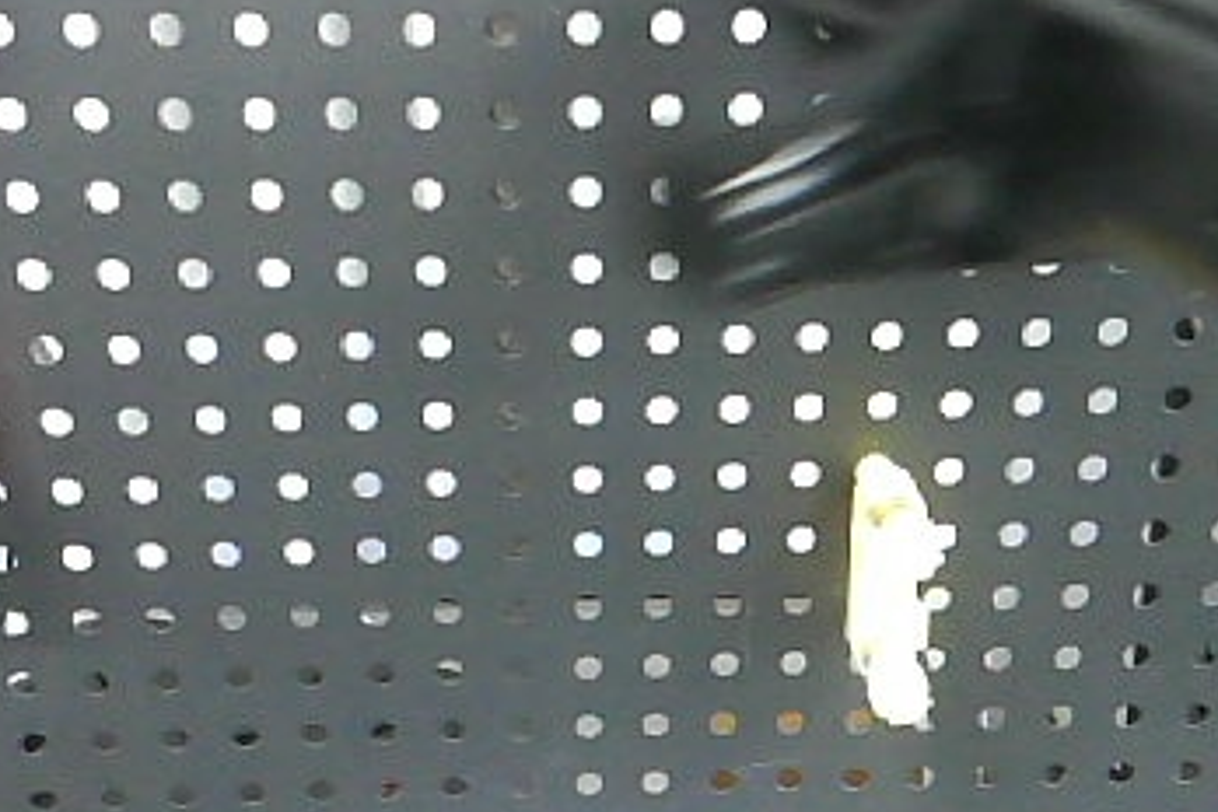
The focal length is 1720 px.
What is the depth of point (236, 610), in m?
0.38
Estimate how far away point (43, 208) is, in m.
0.34
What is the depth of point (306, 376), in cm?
35.8
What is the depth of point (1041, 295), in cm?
35.8
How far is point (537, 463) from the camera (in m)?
0.37
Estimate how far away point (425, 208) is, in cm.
34.4
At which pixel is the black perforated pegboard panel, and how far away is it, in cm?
(197, 705), 39.1 cm
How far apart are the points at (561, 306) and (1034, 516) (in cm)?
11.4
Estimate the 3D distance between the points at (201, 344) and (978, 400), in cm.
16.3
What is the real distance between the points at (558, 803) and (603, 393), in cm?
10.3
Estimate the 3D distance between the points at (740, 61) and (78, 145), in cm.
13.0
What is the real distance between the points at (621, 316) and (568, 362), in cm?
1.5
